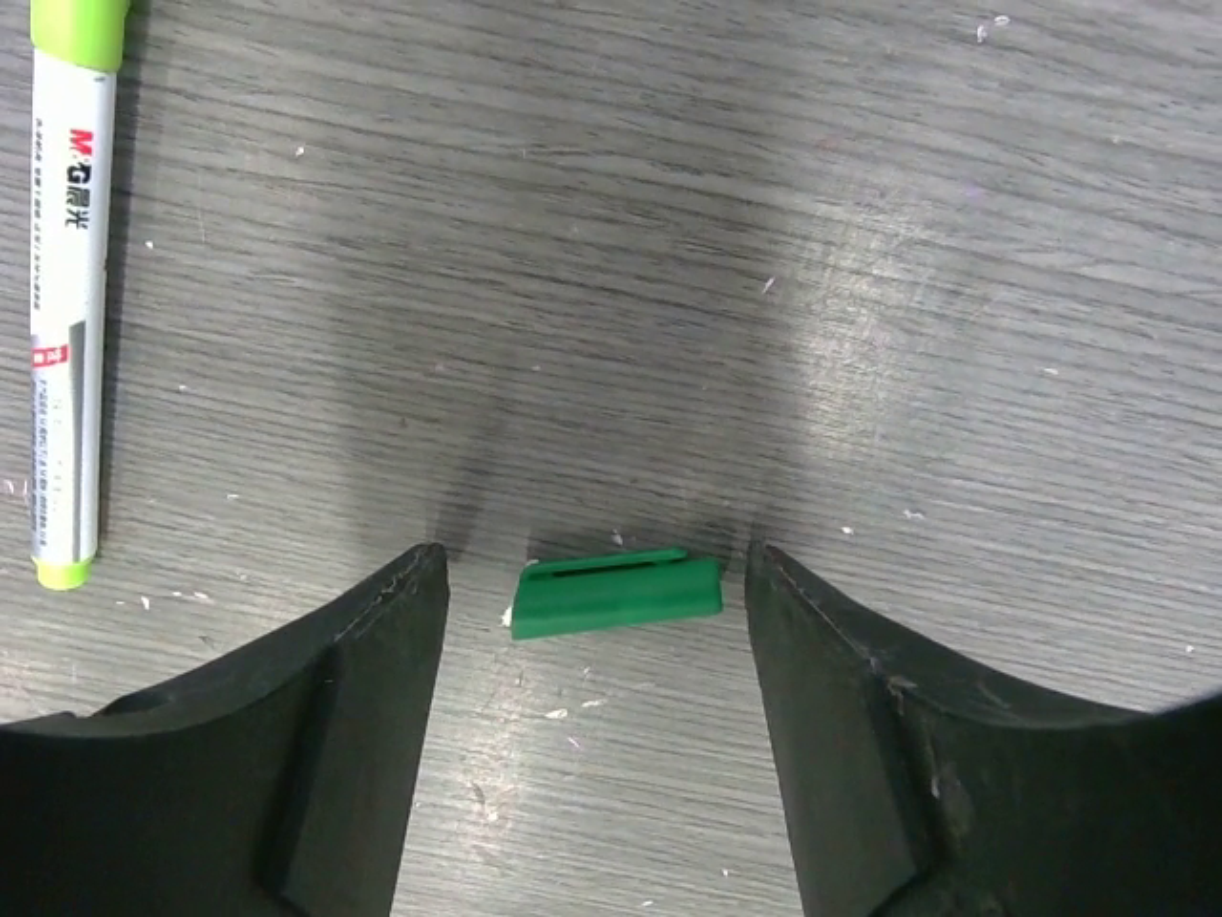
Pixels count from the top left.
### need width of the small green pen cap located at (615, 595)
Around 0.014 m.

### What's the camera depth reading for the lime-green cap located at (79, 31)?
Around 0.105 m.

### what length is the small green pen cap located at (615, 595)
Around 0.040 m.

